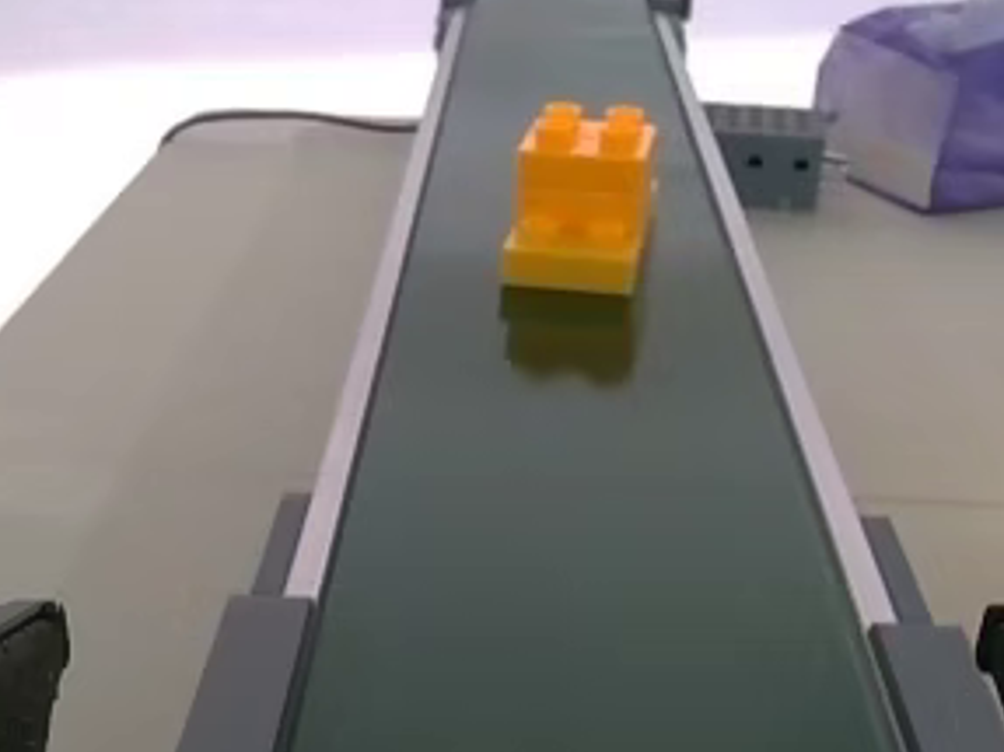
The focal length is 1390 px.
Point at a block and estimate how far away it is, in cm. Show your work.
Position in the image: (582, 169)
Endpoints: (518, 191), (647, 203)
Apparent size = sqrt((647 - 518)**2 + (203 - 191)**2) = 130 px
Real size ~ 3.0 cm
Distance from the camera = focal length * real size / apparent size = 1390 * 3.0 / 130 = 32.1 cm
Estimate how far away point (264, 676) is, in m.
0.181
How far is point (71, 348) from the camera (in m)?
0.487
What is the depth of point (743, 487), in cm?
24.0
